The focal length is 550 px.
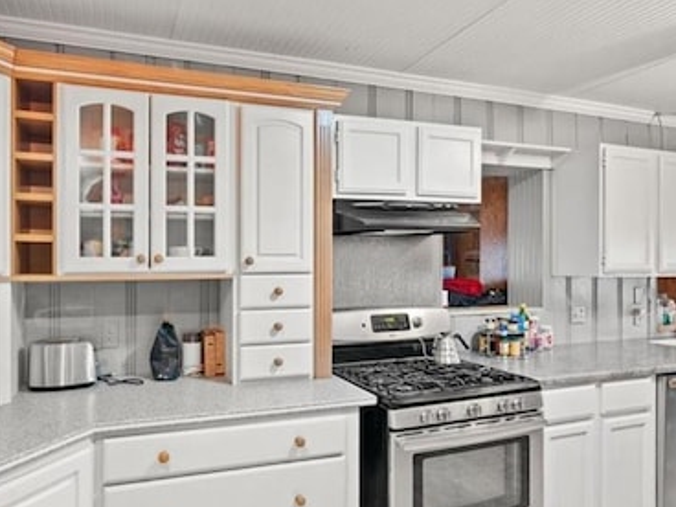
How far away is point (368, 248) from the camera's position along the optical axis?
2.99 meters

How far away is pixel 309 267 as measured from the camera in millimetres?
2444

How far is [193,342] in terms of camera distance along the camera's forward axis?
8.11 ft

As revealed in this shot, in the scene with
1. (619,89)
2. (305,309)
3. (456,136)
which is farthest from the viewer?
(619,89)

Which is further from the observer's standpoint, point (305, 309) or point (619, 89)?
point (619, 89)

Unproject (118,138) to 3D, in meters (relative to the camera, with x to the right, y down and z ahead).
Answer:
(-0.88, -0.46, 2.14)

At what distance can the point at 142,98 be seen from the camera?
2.17m

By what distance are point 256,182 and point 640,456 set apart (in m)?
2.33

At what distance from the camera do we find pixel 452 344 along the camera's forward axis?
2.93 metres

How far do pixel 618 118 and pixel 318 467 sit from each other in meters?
3.22

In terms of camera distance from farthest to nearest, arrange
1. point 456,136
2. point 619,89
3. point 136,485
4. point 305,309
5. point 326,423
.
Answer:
point 619,89
point 456,136
point 305,309
point 326,423
point 136,485

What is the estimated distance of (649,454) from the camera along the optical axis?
9.53 feet

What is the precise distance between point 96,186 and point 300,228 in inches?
34.0

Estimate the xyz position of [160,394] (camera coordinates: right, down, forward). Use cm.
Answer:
(-71, 56, 209)

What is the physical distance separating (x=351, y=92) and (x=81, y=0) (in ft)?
4.56

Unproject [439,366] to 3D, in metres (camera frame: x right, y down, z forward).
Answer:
(0.49, 0.57, 2.76)

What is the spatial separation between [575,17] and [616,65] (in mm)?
741

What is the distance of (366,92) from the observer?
307 centimetres

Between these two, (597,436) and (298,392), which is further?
(597,436)

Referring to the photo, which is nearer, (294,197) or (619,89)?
(294,197)

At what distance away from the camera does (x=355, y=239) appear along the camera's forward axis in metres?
2.95

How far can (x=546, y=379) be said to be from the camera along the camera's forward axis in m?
2.58

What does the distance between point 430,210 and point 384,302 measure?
0.57 m
